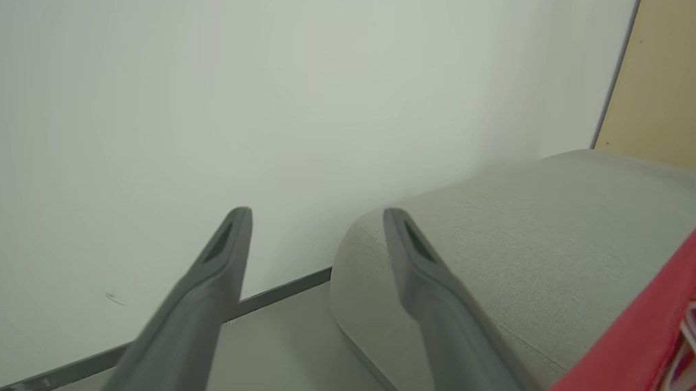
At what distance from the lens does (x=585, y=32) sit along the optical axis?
135.3 cm

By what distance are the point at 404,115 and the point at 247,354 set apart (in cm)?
74.2

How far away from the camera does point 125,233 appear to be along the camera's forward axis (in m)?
0.646

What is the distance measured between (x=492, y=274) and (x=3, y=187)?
789mm

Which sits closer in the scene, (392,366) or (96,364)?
(392,366)

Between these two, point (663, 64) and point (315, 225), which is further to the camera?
point (663, 64)

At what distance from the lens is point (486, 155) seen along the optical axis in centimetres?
129.0

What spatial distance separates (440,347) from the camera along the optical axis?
0.070 m

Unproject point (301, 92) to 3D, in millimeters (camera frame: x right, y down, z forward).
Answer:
(-106, -235, 751)

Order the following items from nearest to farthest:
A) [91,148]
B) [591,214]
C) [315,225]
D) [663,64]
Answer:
[91,148]
[591,214]
[315,225]
[663,64]

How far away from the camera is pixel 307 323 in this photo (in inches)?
34.89

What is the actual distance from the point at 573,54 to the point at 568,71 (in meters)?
0.069

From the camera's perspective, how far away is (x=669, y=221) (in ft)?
2.195

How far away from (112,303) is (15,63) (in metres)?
0.493

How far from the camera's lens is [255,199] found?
79.0 centimetres

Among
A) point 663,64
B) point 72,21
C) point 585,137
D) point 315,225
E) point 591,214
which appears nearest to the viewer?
point 72,21

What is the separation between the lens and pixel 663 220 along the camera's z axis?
67.1 centimetres

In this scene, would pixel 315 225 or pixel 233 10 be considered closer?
pixel 233 10

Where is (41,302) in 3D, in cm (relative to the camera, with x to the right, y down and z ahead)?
(-58.7, 21.0, 59.9)

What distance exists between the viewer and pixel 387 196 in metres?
1.058

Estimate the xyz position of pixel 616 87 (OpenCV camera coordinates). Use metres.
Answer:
(1.152, -0.464, 1.455)

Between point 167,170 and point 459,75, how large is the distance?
0.868 meters

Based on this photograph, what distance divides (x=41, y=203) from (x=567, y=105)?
72.47 inches
